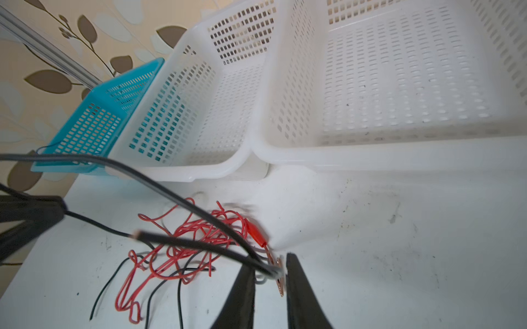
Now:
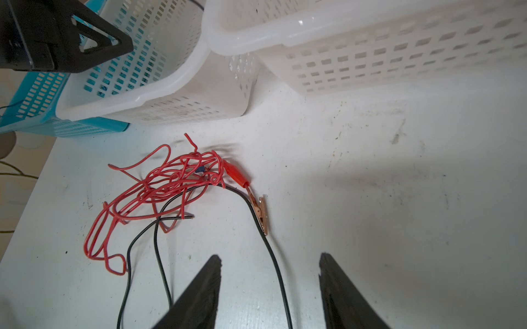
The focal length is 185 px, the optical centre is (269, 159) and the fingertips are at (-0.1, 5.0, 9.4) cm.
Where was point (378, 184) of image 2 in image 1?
[380, 257]
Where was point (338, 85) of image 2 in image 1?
[345, 170]
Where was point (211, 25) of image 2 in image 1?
[255, 135]
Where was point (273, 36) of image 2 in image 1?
[303, 160]
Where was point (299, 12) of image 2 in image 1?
[322, 150]
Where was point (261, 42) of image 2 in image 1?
[294, 161]
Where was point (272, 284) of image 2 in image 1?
out of view
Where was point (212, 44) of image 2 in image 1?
[255, 149]
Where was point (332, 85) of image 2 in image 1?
[340, 170]
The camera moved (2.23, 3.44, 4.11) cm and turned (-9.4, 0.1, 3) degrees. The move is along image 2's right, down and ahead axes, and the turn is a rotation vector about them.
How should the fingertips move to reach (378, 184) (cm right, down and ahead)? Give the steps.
In image 1: (380, 257)
Lens distortion: small, but non-square pixels can throw off triangulation
Depth by eye ≈ 14.7 cm
Right of the camera ≈ 8.6 cm
Down from the camera ≈ 1.8 cm
Offset = (right, down, depth) - fingertips = (8.6, 1.8, 14.7) - (-0.1, 5.0, 9.4) = (8.7, -3.2, 5.3) cm
Between the fingers? no
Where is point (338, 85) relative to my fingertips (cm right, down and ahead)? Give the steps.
In image 1: (345, 170)
Lens distortion: small, but non-square pixels can throw off triangulation
Depth by eye ≈ 16.5 cm
Right of the camera ≈ 6.1 cm
Down from the camera ≈ -6.2 cm
Offset = (right, down, depth) - fingertips = (6.1, -6.2, 16.5) - (-0.1, 5.0, 9.4) = (6.2, -11.2, 7.1) cm
Between the fingers? no
